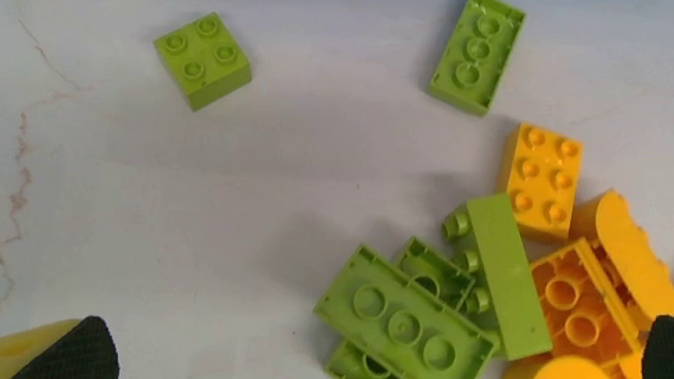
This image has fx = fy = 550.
Question: Which is the more faraway one, the slim green brick located at <477, 53> or the long green brick located at <402, 326>?
Answer: Looks like the slim green brick.

Question: From this photo, how wide is the square green brick located at <204, 60> (mm)? Roughly is fine.
Answer: It measures about 32 millimetres.

Question: How distant is the long green brick located at <402, 326> from the table located at <132, 226> (mm)? Roughly is fine.
Answer: Around 122 millimetres, point to point.

Question: How far does the square green brick located at <204, 60> lie from the point of view of this shot (mm)? Roughly is fine.
Answer: Close to 245 millimetres.

